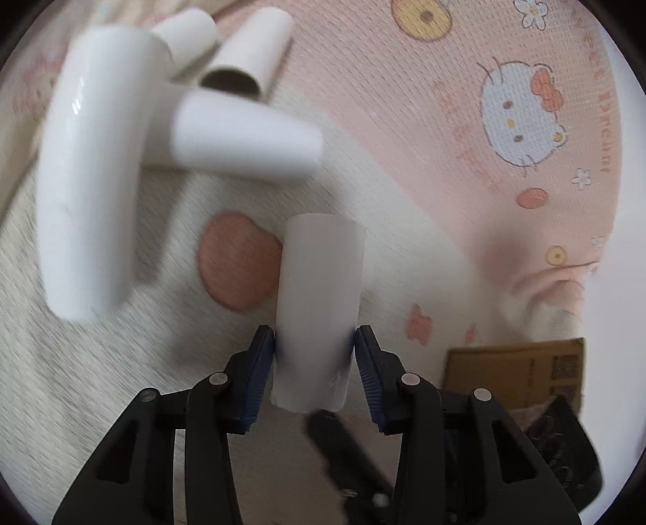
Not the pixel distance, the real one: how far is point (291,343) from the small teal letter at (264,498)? I can't find the small teal letter in this picture.
